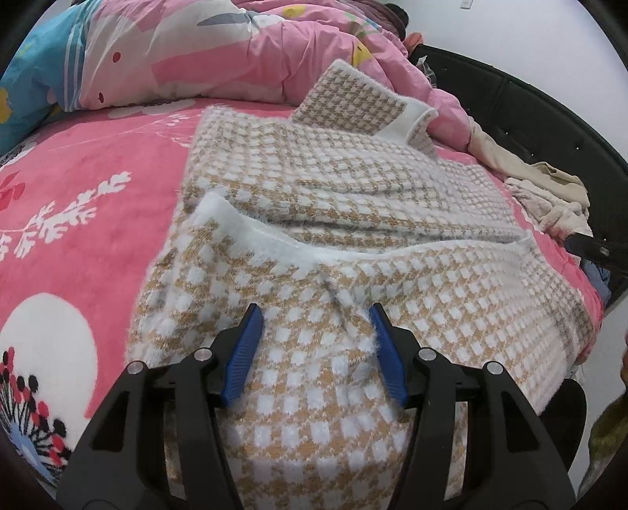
<question>Report the depth value at pixel (396, 98).</question>
<answer>0.258 metres</answer>
<question>Let me know the depth of pixel (392, 228).</question>
<answer>0.157 metres</answer>
<question>Going by depth from the camera, is the sweater at pixel (353, 220) the nearer one relative to pixel (303, 285)?</question>
<answer>No</answer>
<question>distance from camera to pixel (197, 342)?</question>
<answer>0.091 metres</answer>
